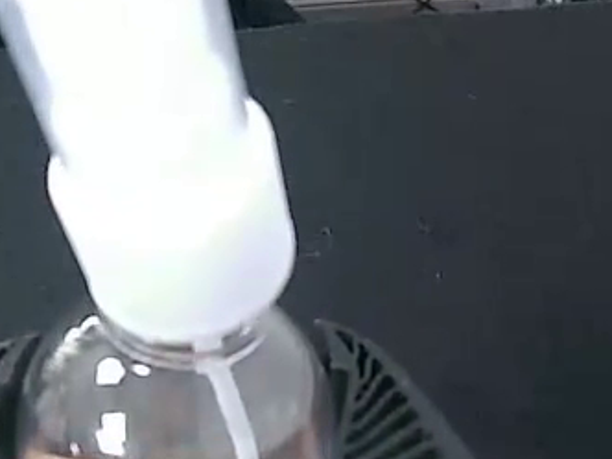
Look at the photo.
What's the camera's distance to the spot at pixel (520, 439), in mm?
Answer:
~218 mm.
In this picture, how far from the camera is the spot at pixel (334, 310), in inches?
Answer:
~9.9 in.
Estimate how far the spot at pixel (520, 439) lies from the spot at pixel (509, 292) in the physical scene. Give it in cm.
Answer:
~4.6 cm.
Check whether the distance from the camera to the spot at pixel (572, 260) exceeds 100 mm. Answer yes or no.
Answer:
Yes.
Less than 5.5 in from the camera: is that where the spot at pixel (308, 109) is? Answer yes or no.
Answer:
No.
